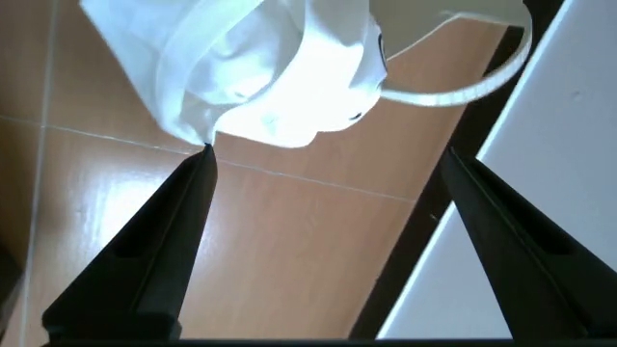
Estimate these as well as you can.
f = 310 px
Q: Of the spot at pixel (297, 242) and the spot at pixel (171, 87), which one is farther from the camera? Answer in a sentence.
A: Checking the spot at pixel (171, 87) against the spot at pixel (297, 242), the farther from the camera turns out to be the spot at pixel (297, 242).
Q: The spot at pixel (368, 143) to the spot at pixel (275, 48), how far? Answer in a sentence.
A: distance from the spot at pixel (368, 143) to the spot at pixel (275, 48) is roughly 52.6 centimetres
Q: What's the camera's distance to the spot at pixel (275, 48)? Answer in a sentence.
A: Judging by eye, the spot at pixel (275, 48) is 23.0 centimetres from the camera.
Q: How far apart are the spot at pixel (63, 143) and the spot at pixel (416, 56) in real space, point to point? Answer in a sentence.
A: The distance separating the spot at pixel (63, 143) and the spot at pixel (416, 56) is roughly 69.1 centimetres.
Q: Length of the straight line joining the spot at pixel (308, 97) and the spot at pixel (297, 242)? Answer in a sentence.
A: The direct distance between the spot at pixel (308, 97) and the spot at pixel (297, 242) works out to 56.8 centimetres.
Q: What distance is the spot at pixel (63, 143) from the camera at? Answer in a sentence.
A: Along the camera's viewing axis, the spot at pixel (63, 143) is 52.0 centimetres out.
